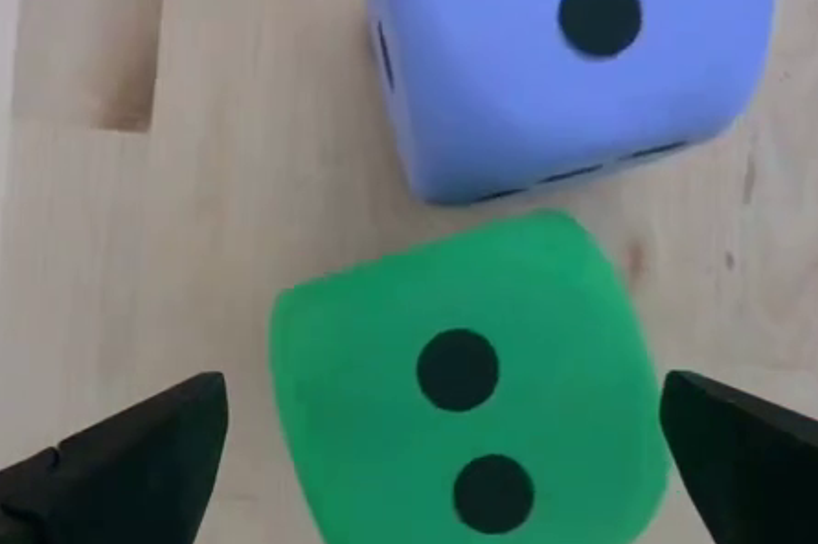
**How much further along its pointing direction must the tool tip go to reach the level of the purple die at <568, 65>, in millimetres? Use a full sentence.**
The approach-axis offset between the TCP and the purple die at <568, 65> is 32 mm.

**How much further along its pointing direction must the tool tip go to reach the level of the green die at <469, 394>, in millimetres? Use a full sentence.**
The approach-axis offset between the TCP and the green die at <469, 394> is 9 mm.

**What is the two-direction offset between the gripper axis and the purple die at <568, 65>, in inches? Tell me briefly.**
You'd move 1.0 in to the right and 2.3 in up.

